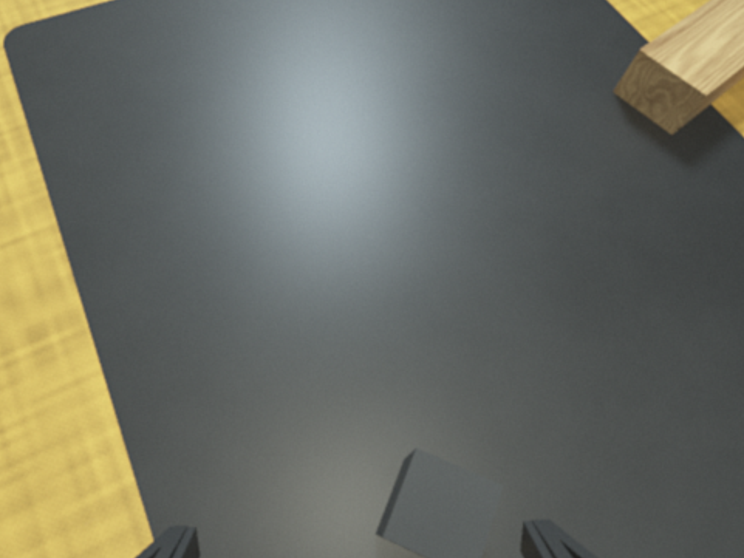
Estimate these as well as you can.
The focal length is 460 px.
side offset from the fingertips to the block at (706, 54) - 168 mm to the right.
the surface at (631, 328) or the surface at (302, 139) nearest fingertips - The surface at (631, 328).
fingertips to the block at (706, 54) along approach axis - 156 mm.
